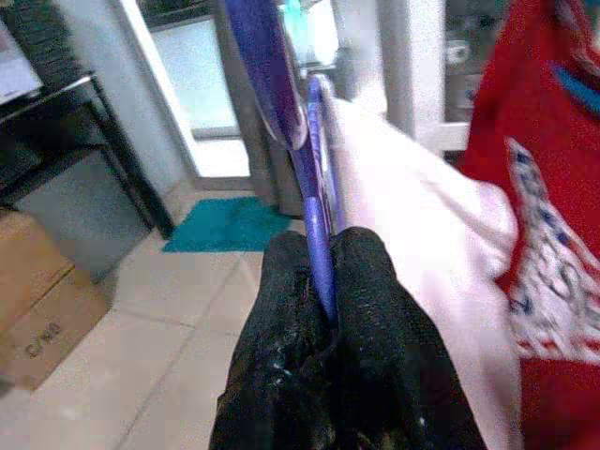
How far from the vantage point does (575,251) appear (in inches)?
11.23

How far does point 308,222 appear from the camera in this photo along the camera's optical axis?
82 mm

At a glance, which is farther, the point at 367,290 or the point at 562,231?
the point at 562,231

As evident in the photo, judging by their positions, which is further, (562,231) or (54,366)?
(54,366)

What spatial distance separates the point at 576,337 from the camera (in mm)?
311

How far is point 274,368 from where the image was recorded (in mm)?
58

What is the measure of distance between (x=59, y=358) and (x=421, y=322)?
4.655 ft

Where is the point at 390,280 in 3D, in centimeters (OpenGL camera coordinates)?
(1.7, -1.1, -7.0)

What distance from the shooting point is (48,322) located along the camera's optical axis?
1144mm

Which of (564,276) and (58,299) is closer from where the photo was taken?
(564,276)

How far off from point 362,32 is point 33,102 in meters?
0.959

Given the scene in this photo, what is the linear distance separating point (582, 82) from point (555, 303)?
18.3 cm

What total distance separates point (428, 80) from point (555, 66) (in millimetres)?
555

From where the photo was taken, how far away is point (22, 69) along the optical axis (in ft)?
3.305

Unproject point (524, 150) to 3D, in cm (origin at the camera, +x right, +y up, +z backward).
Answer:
(17.8, 5.6, -29.9)

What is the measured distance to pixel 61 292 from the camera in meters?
1.171

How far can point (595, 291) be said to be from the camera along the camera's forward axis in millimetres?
280

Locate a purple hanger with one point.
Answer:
(313, 178)
